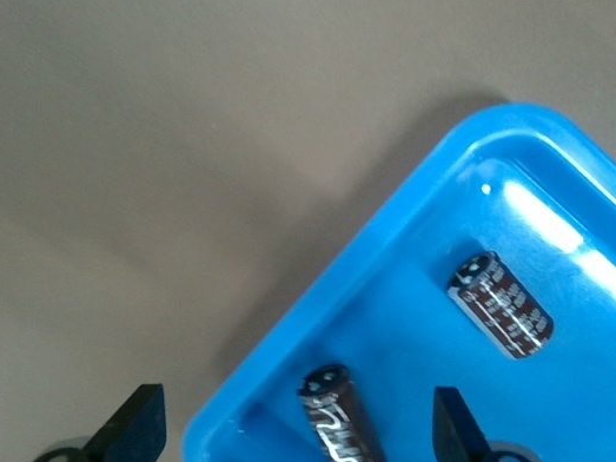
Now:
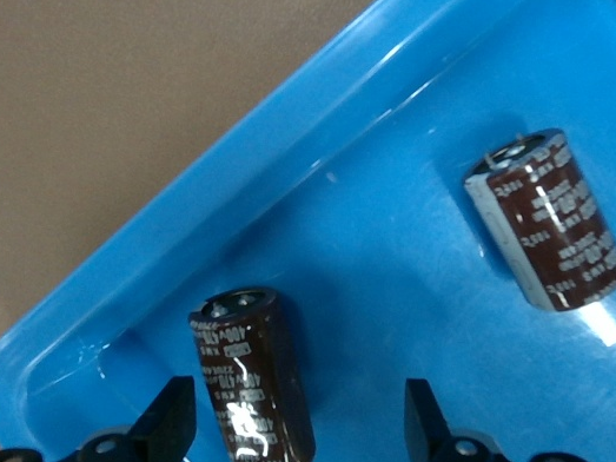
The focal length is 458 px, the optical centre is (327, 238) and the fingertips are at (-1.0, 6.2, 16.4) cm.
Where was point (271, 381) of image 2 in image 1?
[354, 424]
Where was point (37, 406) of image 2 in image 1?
[214, 461]
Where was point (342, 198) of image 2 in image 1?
[375, 305]
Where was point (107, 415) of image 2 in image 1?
[253, 460]
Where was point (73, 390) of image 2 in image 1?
[230, 447]
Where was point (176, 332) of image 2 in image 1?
[286, 400]
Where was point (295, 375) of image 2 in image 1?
[367, 417]
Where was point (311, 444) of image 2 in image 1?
[383, 459]
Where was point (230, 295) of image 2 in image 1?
[317, 373]
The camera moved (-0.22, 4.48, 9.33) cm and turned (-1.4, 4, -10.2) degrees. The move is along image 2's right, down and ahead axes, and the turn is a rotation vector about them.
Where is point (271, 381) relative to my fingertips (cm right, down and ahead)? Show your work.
In image 1: (354, 424)
Lens distortion: small, but there's too little parallax to triangulate reliably
Depth by eye ≈ 14.3 cm
Right of the camera = (x - centre x) × depth / focal length = (271 - 327) × 14.3 / 458 = -1.7 cm
Down from the camera = (y - centre y) × depth / focal length = (381 - 238) × 14.3 / 458 = 4.5 cm
From the fingertips = (right, down, depth) - fingertips = (-1.7, 4.5, 14.3) - (-1.0, 6.2, 16.4) = (-0.7, -1.7, -2.1) cm
Between the fingers? no
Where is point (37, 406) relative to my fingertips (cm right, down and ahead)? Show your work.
In image 1: (214, 461)
Lens distortion: small
With the camera's turn undone = (214, 461) rotated by (1.4, -4, 10.2) degrees = (144, 426)
Disparity in x = 144 - 37 = 107 px
Pixels from centre = 144 - 327 = -183 px
Depth = (focal length × move right - pixels from centre × move ahead) / disparity = (458 × (-0.22) - (-183) × 9.33) / 107 = (-100.76 - (-1707.39)) / 107 = 1606.63 / 107 = 15.0 cm
Right of the camera = (x - centre x) × depth / focal length = (37 - 327) × 15.0 / 458 = -9.5 cm
Down from the camera = (y - centre y) × depth / focal length = (406 - 238) × 15.0 / 458 = 5.5 cm
From the fingertips = (right, down, depth) - fingertips = (-9.5, 5.5, 15.0) - (-1.0, 6.2, 16.4) = (-8.5, -0.7, -1.4) cm
Between the fingers? no
